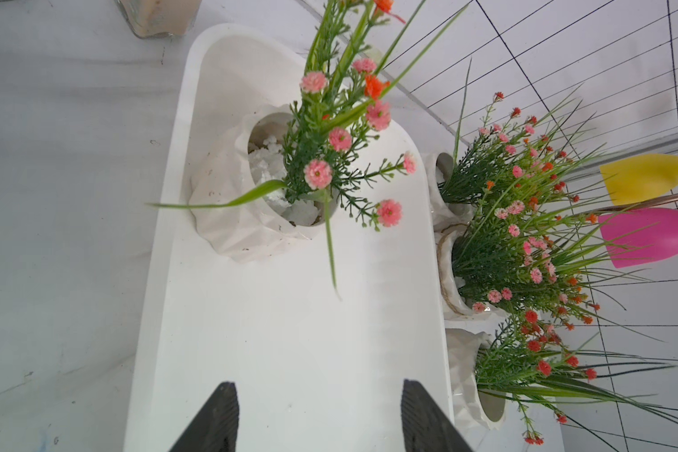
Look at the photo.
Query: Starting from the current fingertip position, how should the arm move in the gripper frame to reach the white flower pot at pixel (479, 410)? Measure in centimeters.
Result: 15.2 centimetres to the right, 17.9 centimetres down and 11.1 centimetres forward.
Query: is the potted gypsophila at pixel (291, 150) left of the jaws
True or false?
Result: true
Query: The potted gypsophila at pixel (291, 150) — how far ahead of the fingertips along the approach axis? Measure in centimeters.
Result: About 8.5 centimetres, forward only.
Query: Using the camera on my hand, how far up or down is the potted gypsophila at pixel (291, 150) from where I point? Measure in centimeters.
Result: 5.1 centimetres up in the wrist view.
